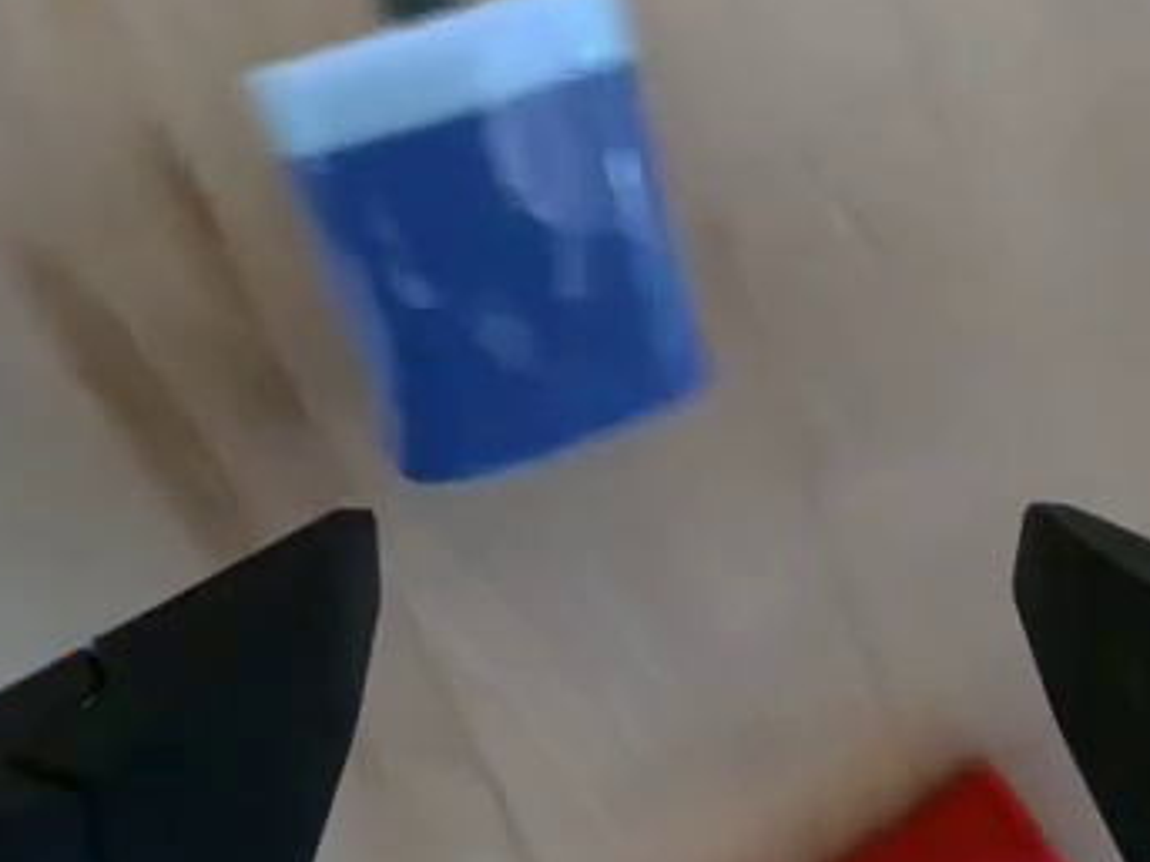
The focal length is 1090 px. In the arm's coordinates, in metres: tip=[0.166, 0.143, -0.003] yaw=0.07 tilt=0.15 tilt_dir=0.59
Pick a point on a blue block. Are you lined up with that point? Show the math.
Blue block: at (461, 135)
Where the gripper would land: (688, 508)
Gap right in the picture ≈ -0.023 m
Gap up in the picture ≈ 0.043 m
Picture right, in the arm's axes = (cos(yaw), sin(yaw)) = (cos(0.07), sin(0.07)) = (0.998, 0.070)
Picture up, in the arm's axes = (-sin(yaw), cos(yaw)) = (-0.070, 0.998)
Move = gap right * picture right + gap up * picture up = -0.023 * (0.998, 0.070) + 0.043 * (-0.070, 0.998) = (-0.026, 0.041) m
Goal = tip + move = (0.166, 0.143) + (-0.026, 0.041) = (0.140, 0.184) m
Length of the move = sqrt((-0.026)^2 + 0.041^2) = 0.049 m
Lined up (within 0.02 m)? 0.049 >= 0.02, so no
